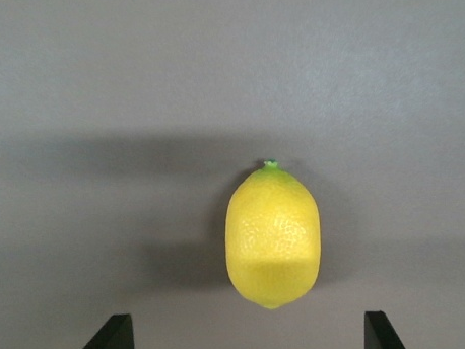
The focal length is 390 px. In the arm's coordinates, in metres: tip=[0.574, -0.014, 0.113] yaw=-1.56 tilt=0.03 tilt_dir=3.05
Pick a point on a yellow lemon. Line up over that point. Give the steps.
Yellow lemon: pixel (271, 218)
Spot straight below the gripper: (255, 265)
Offset right in the image ≈ 0.009 m
Offset up in the image ≈ 0.027 m
Image right, in the arm's axes = (cos(yaw), sin(yaw)) = (cos(-1.56), sin(-1.56)) = (0.011, -1.000)
Image up, in the arm's axes = (-sin(yaw), cos(yaw)) = (1.000, 0.011)
Move = offset right · image right + offset up · image up = 0.009 · (0.011, -1.000) + 0.027 · (1.000, 0.011) = (0.027, -0.009) m
New position = tip + move = (0.574, -0.014) + (0.027, -0.009) = (0.601, -0.023) m
Distance to move = √(0.027² + (-0.009)²) = 0.028 m
Lined up before moving (within 0.02 m)? 0.028 ≥ 0.02, so no
